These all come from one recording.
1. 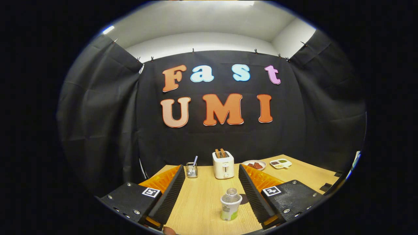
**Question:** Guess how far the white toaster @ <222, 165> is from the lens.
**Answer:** 51.6 centimeters.

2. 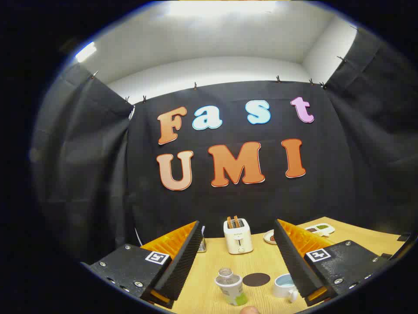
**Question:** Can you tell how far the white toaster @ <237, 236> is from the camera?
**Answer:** 46.9 centimeters.

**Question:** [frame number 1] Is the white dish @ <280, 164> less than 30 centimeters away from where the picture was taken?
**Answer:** No.

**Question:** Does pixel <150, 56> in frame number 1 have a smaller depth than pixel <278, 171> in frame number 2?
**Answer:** No.

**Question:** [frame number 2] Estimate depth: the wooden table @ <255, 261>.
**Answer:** 37.2 centimeters.

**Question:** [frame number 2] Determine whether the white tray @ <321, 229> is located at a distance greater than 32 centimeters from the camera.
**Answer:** Yes.

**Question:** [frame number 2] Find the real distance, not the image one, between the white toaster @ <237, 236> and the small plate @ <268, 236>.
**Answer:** 22.3 centimeters.

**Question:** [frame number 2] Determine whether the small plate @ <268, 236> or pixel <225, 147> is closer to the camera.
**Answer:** The small plate @ <268, 236>.

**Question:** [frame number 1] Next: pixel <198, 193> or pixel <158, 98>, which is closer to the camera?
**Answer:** Pixel <198, 193>.

